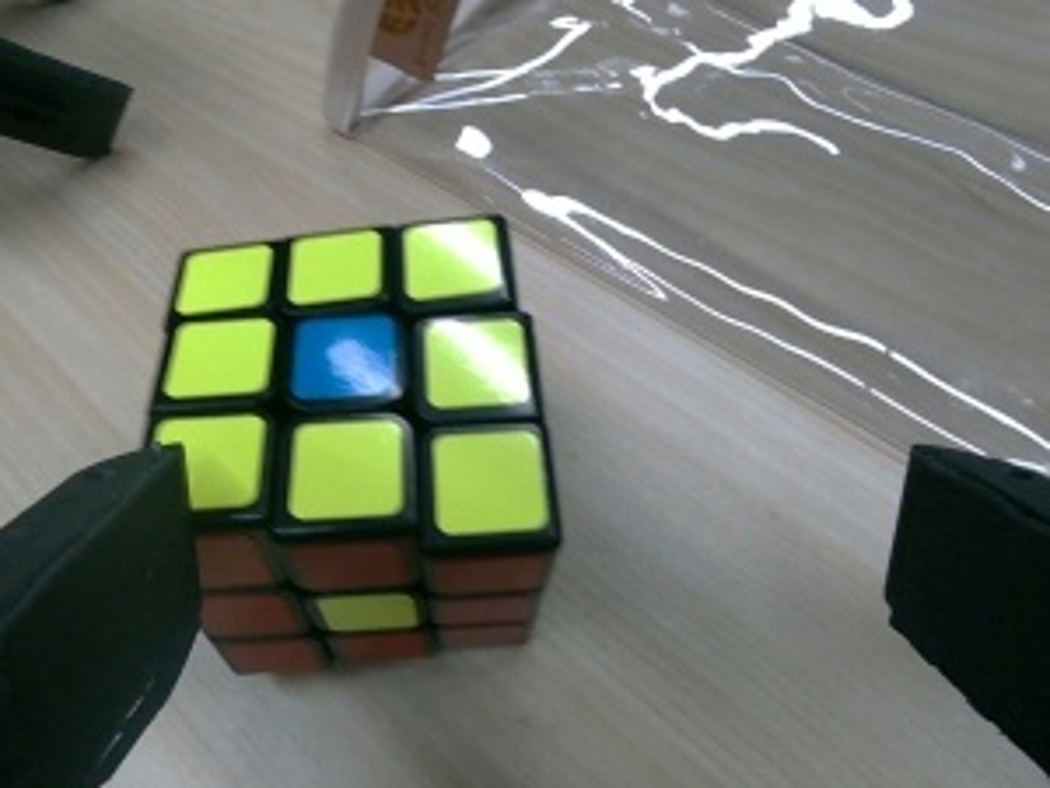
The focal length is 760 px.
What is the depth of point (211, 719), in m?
0.14
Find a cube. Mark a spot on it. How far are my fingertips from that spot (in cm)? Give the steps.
Where the fingertips would meet: at (534, 464), depth ≈ 11.2 cm
Cube: at (348, 394), depth ≈ 11.1 cm
Forward = object depth - fingertip depth = 11.1 - 11.2 = -0.1 cm
Right of the fingertips ≈ -2.7 cm
Down from the fingertips ≈ -1.0 cm
Distance = √(forward² + right² + down²) = √((-0.1)² + (-2.7)² + (-1.0)²) = 2.9 cm
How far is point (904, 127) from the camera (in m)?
0.21
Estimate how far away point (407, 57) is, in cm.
19.8
